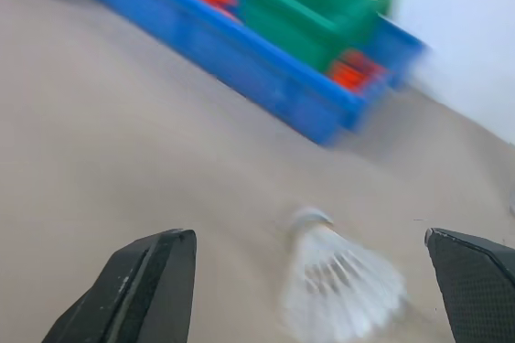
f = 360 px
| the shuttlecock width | 67 mm |
